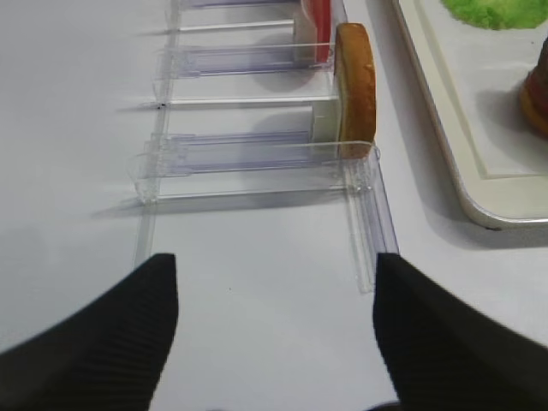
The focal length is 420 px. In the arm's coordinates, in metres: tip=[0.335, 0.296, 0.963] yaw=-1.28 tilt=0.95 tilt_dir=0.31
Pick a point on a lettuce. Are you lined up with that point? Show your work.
Lettuce: at (497, 14)
Where the gripper would land if lowered straight down: (280, 379)
Error right in the picture ≈ 0.216 m
Error up in the picture ≈ 0.321 m
Picture right, in the arm's axes = (cos(yaw), sin(yaw)) = (cos(-1.28), sin(-1.28)) = (0.287, -0.958)
Picture up, in the arm's axes = (-sin(yaw), cos(yaw)) = (0.958, 0.287)
Move = error right * picture right + error up * picture up = 0.216 * (0.287, -0.958) + 0.321 * (0.958, 0.287) = (0.370, -0.115) m
Goal = tip + move = (0.335, 0.296) + (0.370, -0.115) = (0.705, 0.181) m
Distance to move = sqrt(0.370^2 + (-0.115)^2) = 0.387 m
Lined up (within 0.02 m)? 0.387 >= 0.02, so no
